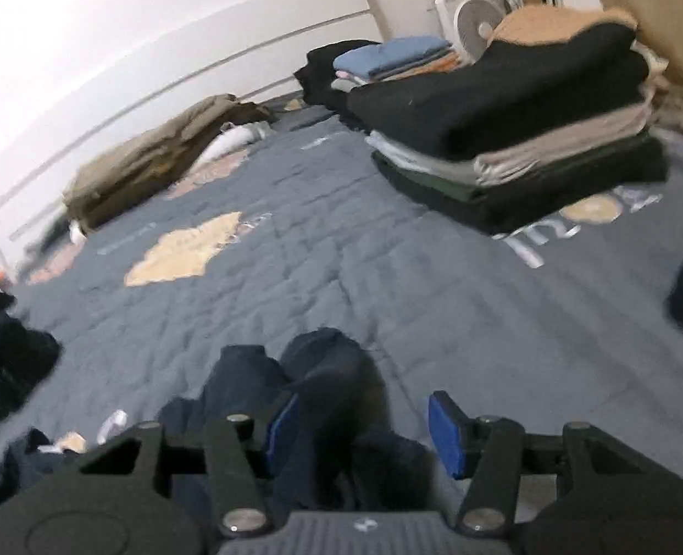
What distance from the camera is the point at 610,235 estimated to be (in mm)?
272

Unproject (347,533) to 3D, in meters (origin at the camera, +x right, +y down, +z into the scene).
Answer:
(0.000, 0.039, 0.054)

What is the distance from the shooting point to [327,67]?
116.8cm

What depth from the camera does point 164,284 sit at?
20.68 inches

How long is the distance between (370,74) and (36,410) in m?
0.735

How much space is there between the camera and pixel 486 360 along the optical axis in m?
0.225

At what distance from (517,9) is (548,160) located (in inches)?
49.54

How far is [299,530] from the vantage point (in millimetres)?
53

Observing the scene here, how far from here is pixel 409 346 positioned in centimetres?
25.9

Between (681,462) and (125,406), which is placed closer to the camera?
(681,462)

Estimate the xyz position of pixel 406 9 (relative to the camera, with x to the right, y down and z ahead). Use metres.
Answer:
(0.232, -1.035, 1.318)

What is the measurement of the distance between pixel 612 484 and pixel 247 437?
0.079 metres

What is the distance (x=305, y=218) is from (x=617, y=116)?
1.249 feet

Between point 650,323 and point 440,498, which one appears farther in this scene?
point 650,323

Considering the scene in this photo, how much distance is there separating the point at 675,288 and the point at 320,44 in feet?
4.680

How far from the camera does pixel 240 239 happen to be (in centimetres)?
55.1

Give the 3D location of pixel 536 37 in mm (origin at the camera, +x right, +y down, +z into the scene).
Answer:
(534, -693, 921)

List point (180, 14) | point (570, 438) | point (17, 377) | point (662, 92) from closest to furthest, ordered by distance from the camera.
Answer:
1. point (570, 438)
2. point (17, 377)
3. point (662, 92)
4. point (180, 14)

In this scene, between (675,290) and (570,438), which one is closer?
(570,438)

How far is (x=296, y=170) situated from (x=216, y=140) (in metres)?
0.544

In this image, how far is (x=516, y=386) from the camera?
0.202m

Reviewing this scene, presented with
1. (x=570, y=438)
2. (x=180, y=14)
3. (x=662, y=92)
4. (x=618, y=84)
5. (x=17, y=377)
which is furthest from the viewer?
(x=180, y=14)

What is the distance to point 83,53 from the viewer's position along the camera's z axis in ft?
3.695
